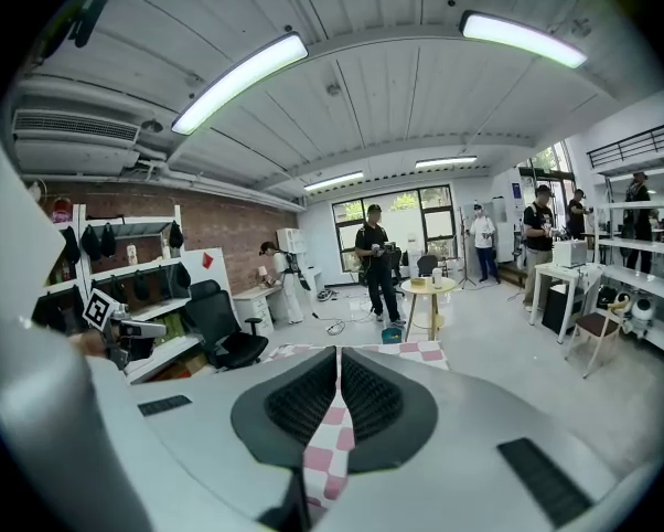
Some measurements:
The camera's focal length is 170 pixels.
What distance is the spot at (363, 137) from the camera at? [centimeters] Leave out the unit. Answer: 262
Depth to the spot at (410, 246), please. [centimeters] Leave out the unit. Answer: 489
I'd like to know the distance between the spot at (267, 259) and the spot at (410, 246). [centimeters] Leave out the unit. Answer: 423
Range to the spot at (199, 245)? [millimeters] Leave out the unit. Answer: 2577
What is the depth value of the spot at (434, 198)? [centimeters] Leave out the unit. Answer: 499
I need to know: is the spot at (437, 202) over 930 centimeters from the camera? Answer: No
